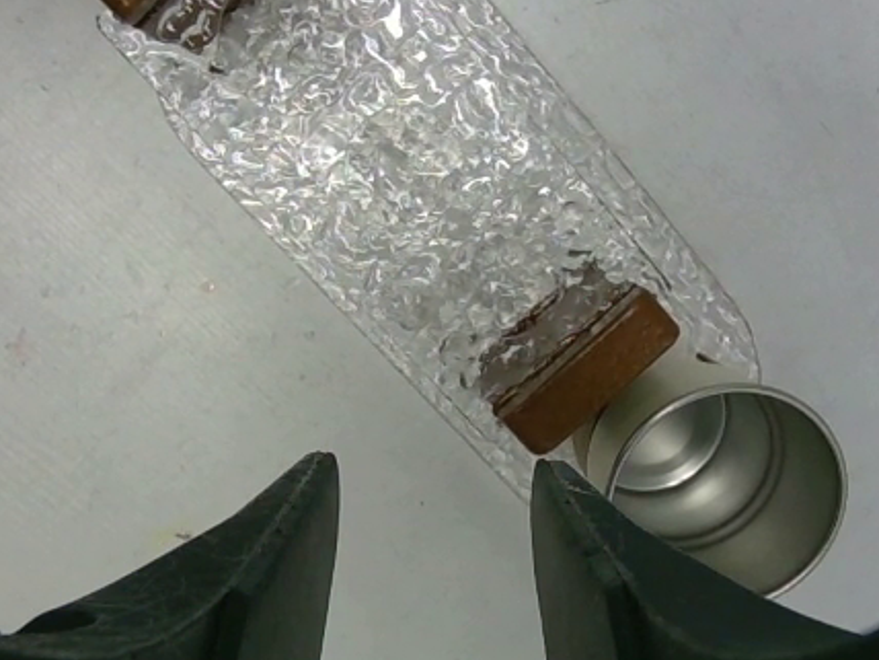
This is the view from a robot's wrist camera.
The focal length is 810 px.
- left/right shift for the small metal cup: 11.3 cm right
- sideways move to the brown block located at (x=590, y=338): 4.6 cm right
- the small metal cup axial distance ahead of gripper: 10.8 cm
